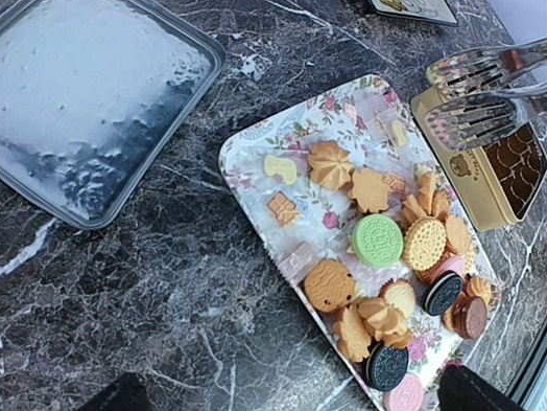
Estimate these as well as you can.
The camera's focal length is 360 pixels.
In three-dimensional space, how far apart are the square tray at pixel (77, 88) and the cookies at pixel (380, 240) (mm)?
261 mm
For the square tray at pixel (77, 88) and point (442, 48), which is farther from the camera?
point (442, 48)
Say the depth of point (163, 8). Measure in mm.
266 mm
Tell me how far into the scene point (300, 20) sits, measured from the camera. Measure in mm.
341 mm
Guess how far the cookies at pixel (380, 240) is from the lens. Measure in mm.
277 mm
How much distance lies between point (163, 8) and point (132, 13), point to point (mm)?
28 mm
